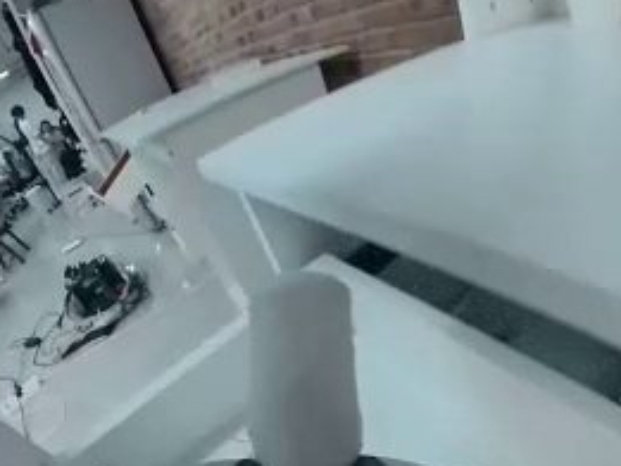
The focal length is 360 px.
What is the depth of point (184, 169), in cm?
77.2
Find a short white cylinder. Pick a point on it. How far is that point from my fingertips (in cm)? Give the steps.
Where the fingertips would meet: at (290, 448), depth ≈ 10.7 cm
Short white cylinder: at (303, 391), depth ≈ 10.2 cm
Forward = object depth - fingertip depth = 10.2 - 10.7 = -0.5 cm
Right of the fingertips ≈ 0.4 cm
Down from the fingertips ≈ -2.1 cm
Total distance = √(forward² + right² + down²) = √((-0.5)² + 0.4² + (-2.1)²) = 2.2 cm
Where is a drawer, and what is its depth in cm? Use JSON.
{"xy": [531, 429], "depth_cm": 18.3}
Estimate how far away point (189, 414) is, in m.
0.27
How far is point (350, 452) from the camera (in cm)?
10.1
